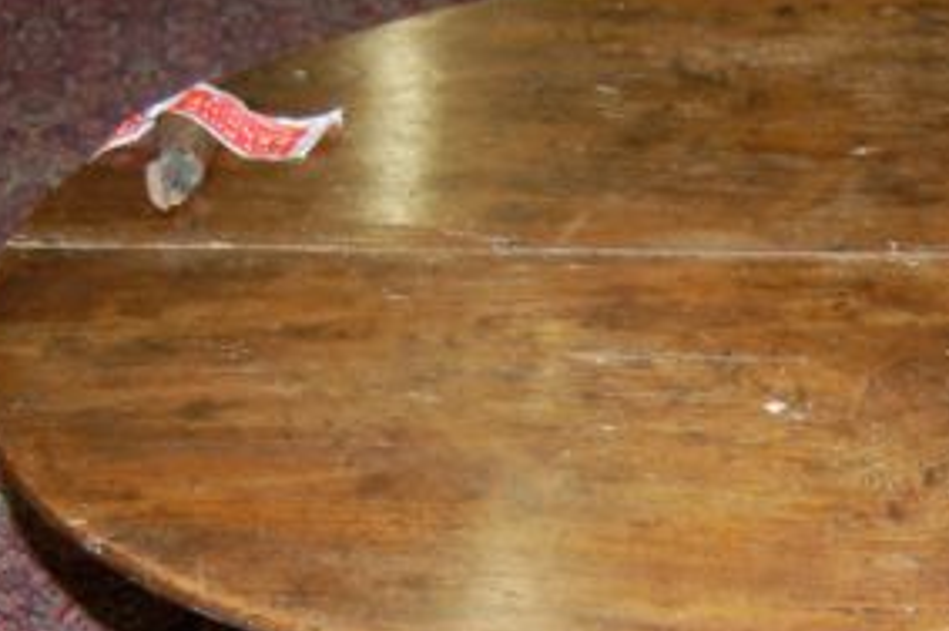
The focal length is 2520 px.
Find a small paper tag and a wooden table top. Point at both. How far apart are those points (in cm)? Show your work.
Small paper tag: at (233, 125), depth ≈ 190.0 cm
Wooden table top: at (695, 340), depth ≈ 169.7 cm
Gap in the image plane ≈ 39.3 cm
Depth gap = 190.0 − 169.7 = 20.3 cm
Total distance = √(gap in the image plane² + depth gap²) = √(39.3² + 20.3²) = 44.2 cm
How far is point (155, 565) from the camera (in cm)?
154.8
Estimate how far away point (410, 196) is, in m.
1.841
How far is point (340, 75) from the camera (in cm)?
198.2
